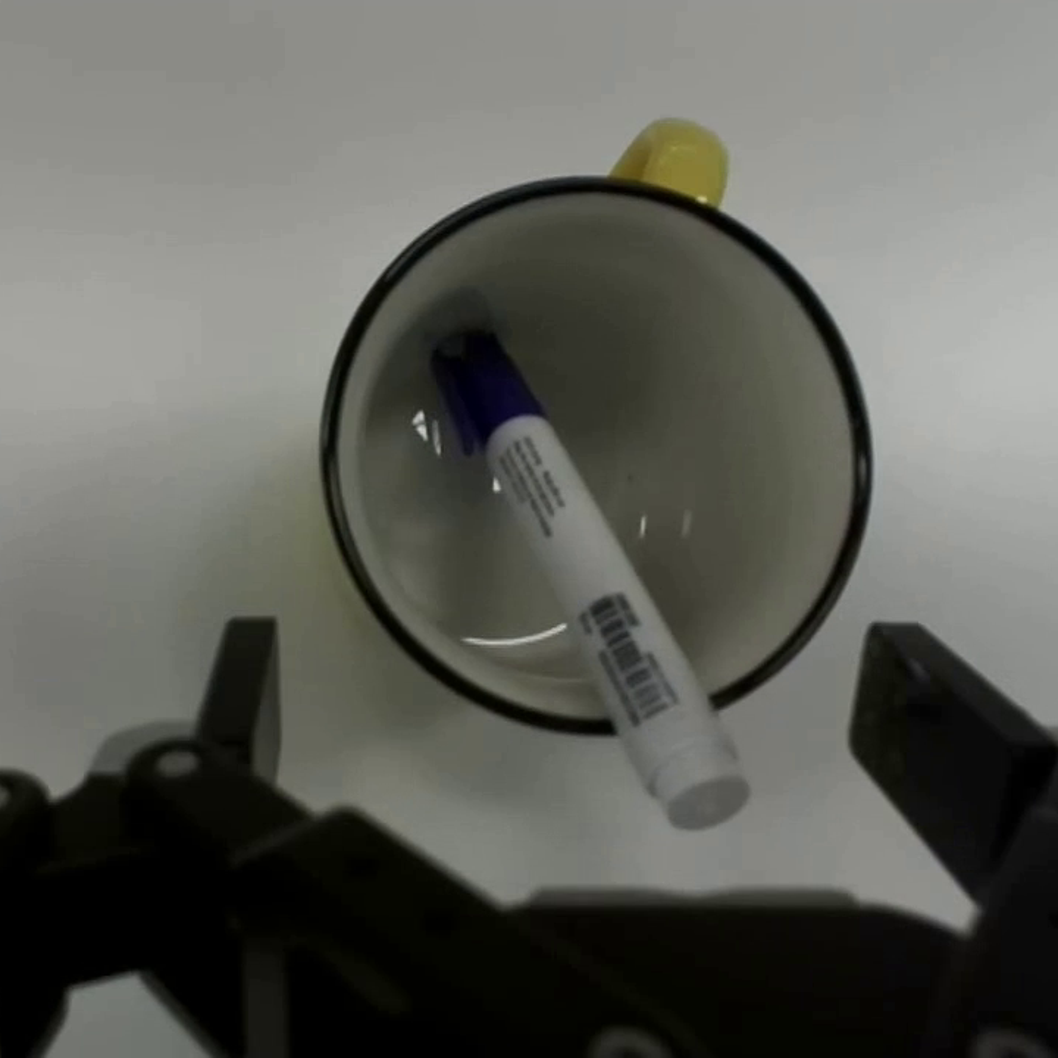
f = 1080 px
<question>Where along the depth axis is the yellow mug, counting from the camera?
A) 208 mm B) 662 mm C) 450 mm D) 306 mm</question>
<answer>A</answer>
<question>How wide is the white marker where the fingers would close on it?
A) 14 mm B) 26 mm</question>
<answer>A</answer>
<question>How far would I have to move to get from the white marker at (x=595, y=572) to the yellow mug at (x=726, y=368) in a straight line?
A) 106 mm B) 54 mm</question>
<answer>B</answer>
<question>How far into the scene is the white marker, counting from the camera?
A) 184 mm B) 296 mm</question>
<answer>A</answer>
